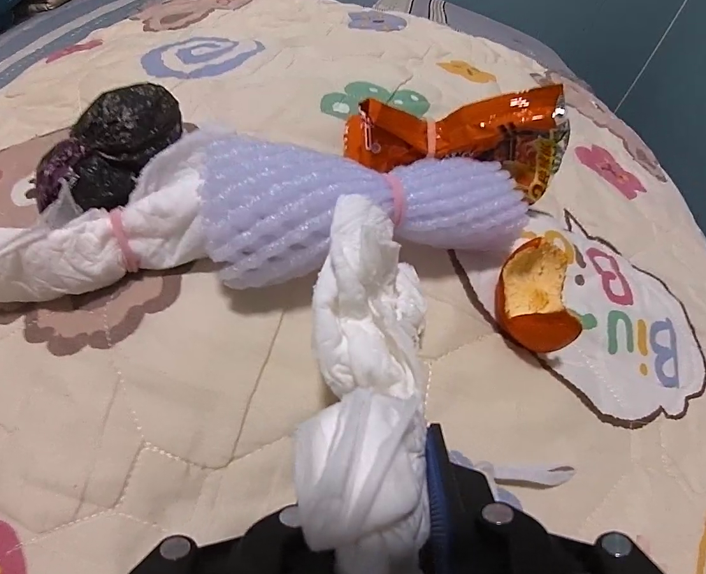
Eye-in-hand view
Input: Identify the one closer to the camera: the surface at x=471, y=442 or the surface at x=131, y=571.
Output: the surface at x=131, y=571
Input: What depth does the camera see the surface at x=146, y=272 at?
Output: 15.6 cm
Input: What's the camera's distance to the surface at x=540, y=289?
Output: 18.4 cm
Input: Is the camera more than 8 cm away from the cream quilt seen at x=150, y=395? (yes/no)
Output: yes
Input: ok so the surface at x=262, y=109 and the surface at x=288, y=233, which one is further away from the camera in this shot
Output: the surface at x=262, y=109
Input: Not the pixel distance, the real one: how far is the cream quilt seen at x=150, y=395 from the surface at x=533, y=327?
Output: 15.9 cm
Input: What depth does the camera see the surface at x=533, y=327 at?
Output: 15.9 cm
